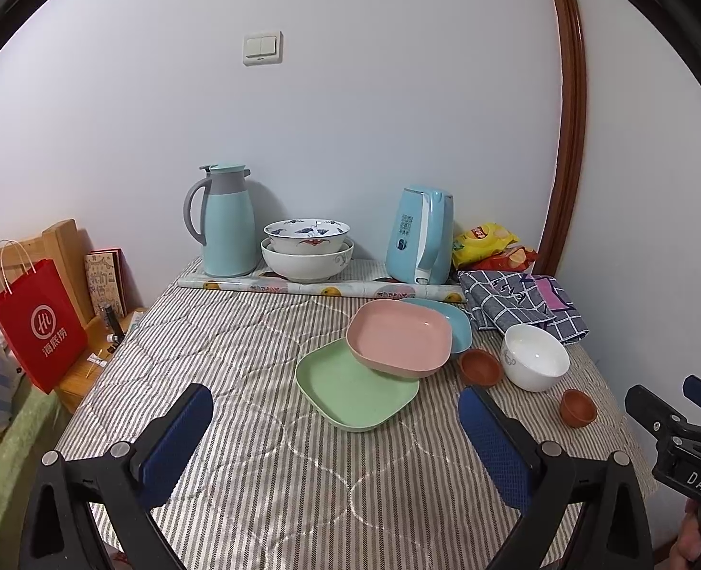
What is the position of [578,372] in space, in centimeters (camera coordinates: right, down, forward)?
(43.1, 15.4, 40.8)

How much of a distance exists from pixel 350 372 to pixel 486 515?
261 millimetres

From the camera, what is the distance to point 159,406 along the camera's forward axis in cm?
30.5

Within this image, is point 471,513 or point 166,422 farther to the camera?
point 471,513

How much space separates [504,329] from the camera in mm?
445

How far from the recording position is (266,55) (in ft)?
1.607

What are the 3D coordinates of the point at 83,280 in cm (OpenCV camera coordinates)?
(-84.3, -3.1, 64.5)

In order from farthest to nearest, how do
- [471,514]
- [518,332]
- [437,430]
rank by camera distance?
[518,332] → [437,430] → [471,514]

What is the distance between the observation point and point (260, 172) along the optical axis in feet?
2.074

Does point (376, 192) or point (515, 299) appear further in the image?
point (376, 192)

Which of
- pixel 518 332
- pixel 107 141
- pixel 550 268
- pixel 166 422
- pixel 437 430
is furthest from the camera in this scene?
pixel 550 268

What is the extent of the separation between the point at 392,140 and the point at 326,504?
26.88 inches

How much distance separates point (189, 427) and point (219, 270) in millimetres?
565

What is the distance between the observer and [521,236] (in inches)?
29.17

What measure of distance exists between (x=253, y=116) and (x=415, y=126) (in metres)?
0.371

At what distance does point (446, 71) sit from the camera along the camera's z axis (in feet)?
1.747

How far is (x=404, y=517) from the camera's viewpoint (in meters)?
0.222

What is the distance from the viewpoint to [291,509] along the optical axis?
0.223 metres

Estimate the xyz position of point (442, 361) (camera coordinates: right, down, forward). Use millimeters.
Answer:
(117, 95, 350)

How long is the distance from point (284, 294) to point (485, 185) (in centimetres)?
56.1

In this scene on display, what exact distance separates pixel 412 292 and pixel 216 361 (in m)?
0.375

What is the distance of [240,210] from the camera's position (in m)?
0.565

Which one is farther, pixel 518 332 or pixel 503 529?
pixel 518 332
